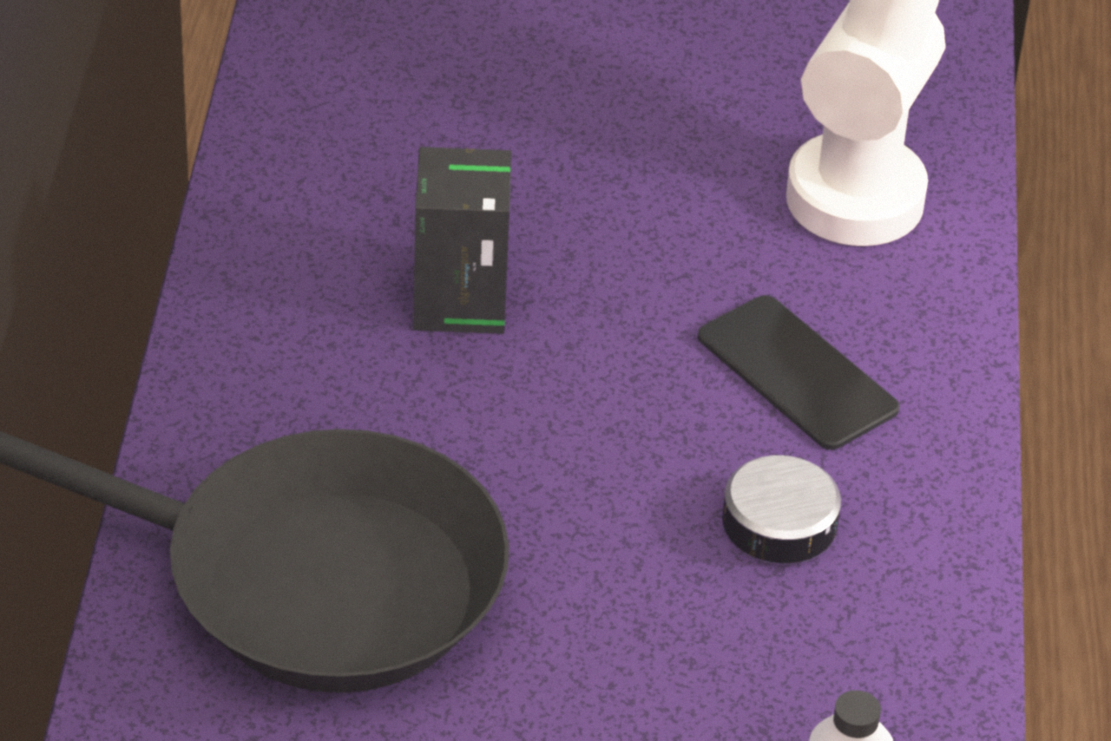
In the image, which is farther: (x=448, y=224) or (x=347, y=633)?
(x=448, y=224)

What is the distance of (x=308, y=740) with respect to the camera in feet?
7.55

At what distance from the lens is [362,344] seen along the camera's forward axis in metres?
2.59

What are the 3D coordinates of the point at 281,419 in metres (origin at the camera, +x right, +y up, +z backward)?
(-0.207, -0.037, -2.525)

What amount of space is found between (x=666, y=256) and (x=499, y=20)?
12.97 inches

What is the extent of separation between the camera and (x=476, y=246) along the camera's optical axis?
2540 millimetres

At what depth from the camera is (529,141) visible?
2.77 metres

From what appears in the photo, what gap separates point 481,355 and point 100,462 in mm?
691

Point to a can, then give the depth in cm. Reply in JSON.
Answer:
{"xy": [781, 509], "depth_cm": 243.0}

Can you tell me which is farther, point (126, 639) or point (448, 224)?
point (448, 224)

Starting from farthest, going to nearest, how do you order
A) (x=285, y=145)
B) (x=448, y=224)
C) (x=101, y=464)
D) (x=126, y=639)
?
1. (x=101, y=464)
2. (x=285, y=145)
3. (x=448, y=224)
4. (x=126, y=639)

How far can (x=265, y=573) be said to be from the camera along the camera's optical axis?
94.69 inches

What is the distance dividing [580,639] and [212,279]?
0.47 m

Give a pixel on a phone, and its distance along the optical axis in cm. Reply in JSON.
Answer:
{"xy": [798, 372], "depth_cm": 257.4}

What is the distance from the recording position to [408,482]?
2.46 metres

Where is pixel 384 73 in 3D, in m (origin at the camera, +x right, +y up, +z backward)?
(-0.145, 0.252, -2.830)

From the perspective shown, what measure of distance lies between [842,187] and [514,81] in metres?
0.32

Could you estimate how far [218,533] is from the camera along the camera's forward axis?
7.934ft

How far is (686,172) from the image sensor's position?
2.75m
